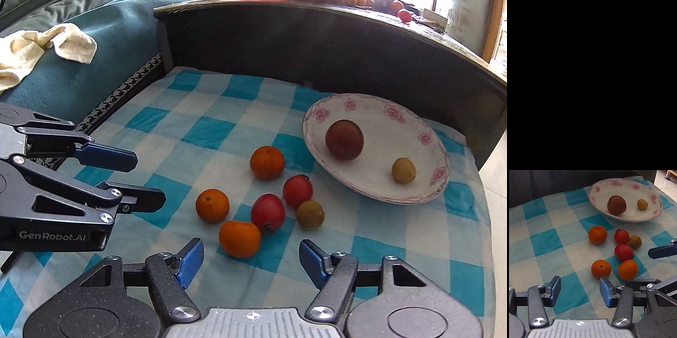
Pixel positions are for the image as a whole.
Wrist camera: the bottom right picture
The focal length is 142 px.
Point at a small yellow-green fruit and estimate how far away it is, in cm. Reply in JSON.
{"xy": [642, 204], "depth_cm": 29.8}
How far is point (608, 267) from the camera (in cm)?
21.2
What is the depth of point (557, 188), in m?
0.347
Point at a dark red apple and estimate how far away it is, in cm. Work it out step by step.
Position in the image: (616, 205)
Opposite edges: (610, 197), (622, 213)
Apparent size = sqrt((622 - 610)^2 + (213 - 197)^2) = 20 px
True size ≈ 4.2 cm
Distance = focal length * true size / apparent size = 142 * 4.2 / 20 = 29.8 cm
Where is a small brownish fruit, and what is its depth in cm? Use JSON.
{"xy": [635, 242], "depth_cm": 24.1}
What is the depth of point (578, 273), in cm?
22.9
